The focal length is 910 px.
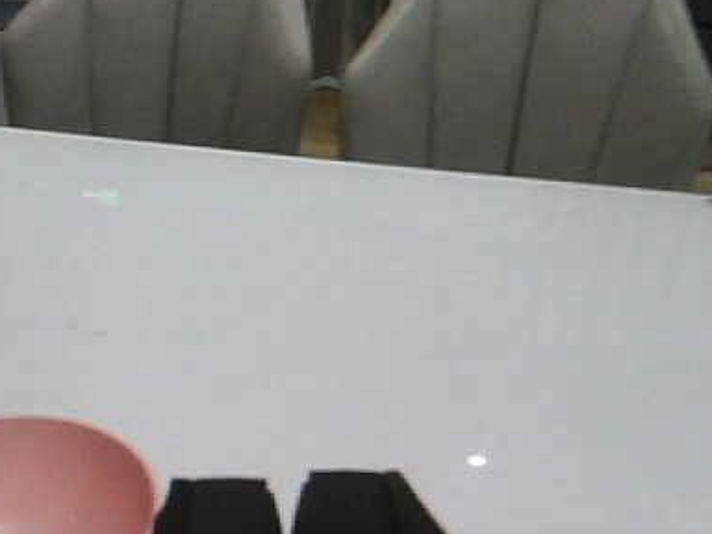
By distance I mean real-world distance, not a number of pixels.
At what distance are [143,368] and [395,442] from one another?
0.538ft

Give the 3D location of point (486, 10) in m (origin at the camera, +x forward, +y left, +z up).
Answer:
(1.309, -0.179, 0.356)

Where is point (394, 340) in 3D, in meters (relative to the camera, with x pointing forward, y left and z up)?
(0.610, -0.025, -0.049)

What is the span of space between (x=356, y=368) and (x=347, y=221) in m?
0.244

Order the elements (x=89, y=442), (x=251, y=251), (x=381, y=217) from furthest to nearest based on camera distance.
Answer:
(x=381, y=217), (x=251, y=251), (x=89, y=442)

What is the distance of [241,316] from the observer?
625 millimetres

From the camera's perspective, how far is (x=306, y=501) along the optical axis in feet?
0.352

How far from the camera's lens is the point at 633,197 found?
886 mm

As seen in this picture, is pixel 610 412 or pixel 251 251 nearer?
pixel 610 412

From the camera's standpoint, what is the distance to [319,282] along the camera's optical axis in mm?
681

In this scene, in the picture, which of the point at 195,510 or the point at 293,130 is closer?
the point at 195,510

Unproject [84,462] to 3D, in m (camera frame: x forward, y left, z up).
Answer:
(0.417, 0.127, -0.092)

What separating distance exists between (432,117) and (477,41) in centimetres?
11.9

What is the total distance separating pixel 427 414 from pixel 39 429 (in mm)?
224

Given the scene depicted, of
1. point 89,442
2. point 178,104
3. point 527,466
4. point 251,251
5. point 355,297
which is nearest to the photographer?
point 89,442

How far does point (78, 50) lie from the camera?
1380 millimetres

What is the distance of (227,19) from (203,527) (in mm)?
1344

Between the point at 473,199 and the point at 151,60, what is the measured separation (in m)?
0.747

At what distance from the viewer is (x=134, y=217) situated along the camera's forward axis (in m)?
0.770

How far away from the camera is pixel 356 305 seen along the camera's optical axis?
0.651 metres

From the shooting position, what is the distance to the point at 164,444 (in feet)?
1.597

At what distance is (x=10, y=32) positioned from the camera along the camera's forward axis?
132.7 cm

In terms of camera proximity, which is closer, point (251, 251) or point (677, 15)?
point (251, 251)
